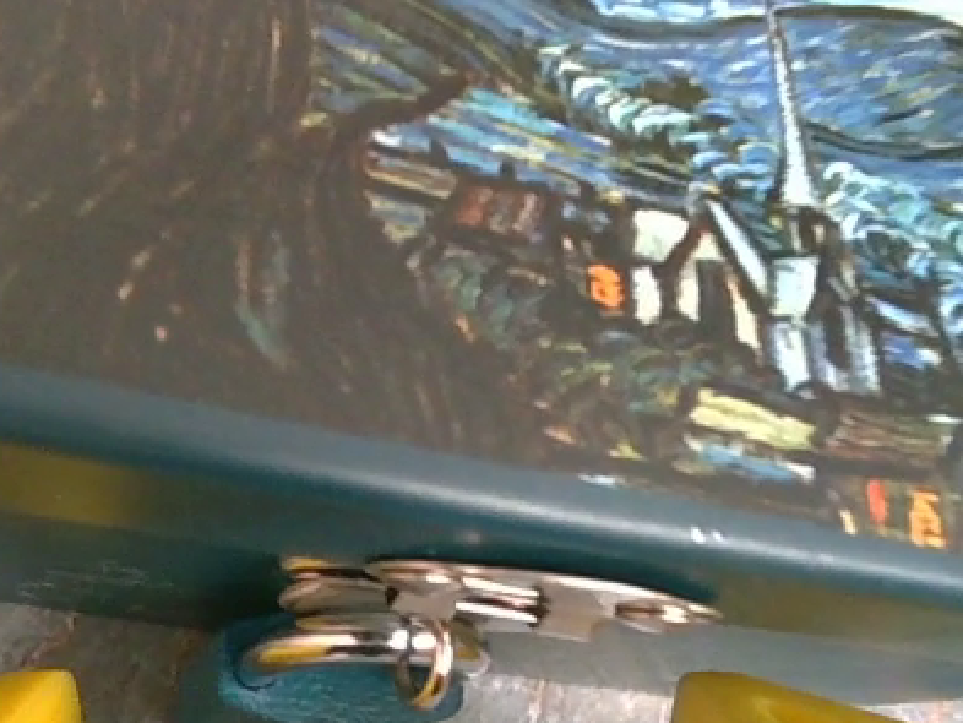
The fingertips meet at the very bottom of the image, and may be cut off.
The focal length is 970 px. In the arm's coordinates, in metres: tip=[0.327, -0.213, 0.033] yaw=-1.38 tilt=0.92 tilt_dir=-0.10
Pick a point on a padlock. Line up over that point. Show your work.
Padlock: pixel (322, 672)
Where the gripper would land: (375, 716)
Gap right in the image ≈ -0.010 m
Gap up in the image ≈ 0.003 m
Image right, in the arm's axes = (cos(yaw), sin(yaw)) = (cos(-1.38), sin(-1.38)) = (0.190, -0.982)
Image up, in the arm's axes = (-sin(yaw), cos(yaw)) = (0.982, 0.190)
Move = gap right × image right + gap up × image up = -0.010 × (0.190, -0.982) + 0.003 × (0.982, 0.190) = (0.001, 0.010) m
Target = tip + move = (0.327, -0.213) + (0.001, 0.010) = (0.328, -0.203) m
Distance to move = √(0.001² + 0.010²) = 0.010 m
Lined up already (within 0.02 m)? 0.010 < 0.02, so yes
